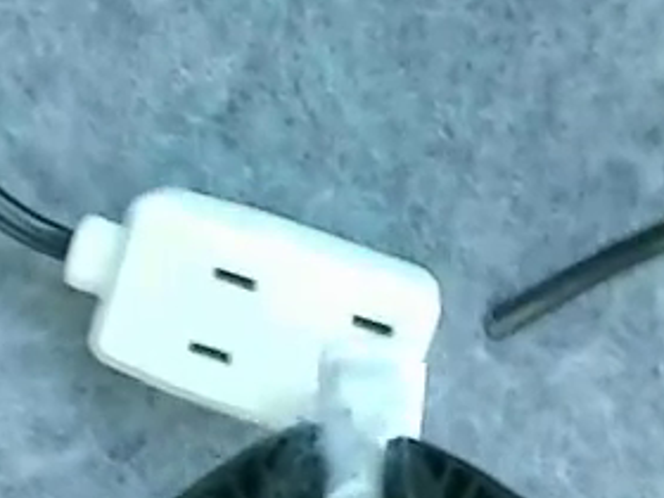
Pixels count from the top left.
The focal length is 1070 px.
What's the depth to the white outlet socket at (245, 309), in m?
0.149 m

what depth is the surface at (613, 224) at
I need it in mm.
165 mm

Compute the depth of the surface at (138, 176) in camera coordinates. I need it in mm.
170 mm

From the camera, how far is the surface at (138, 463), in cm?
17.7 cm

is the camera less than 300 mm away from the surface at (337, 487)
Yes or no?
Yes

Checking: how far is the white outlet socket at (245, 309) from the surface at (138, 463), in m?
0.044 m

